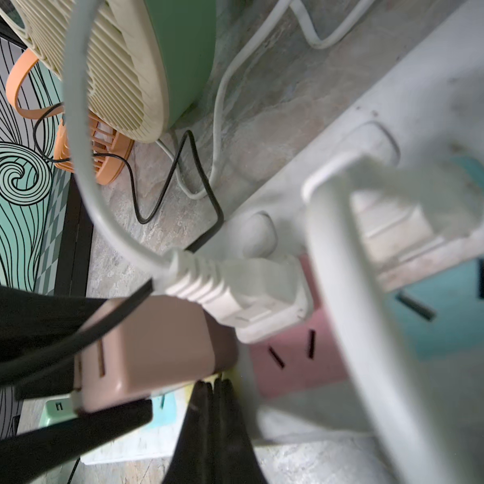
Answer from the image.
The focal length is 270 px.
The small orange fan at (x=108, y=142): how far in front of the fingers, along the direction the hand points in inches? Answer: 10.8 inches
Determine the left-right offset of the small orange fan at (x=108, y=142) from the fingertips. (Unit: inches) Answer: 4.8 inches left
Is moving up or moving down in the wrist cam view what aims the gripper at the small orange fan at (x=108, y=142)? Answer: up
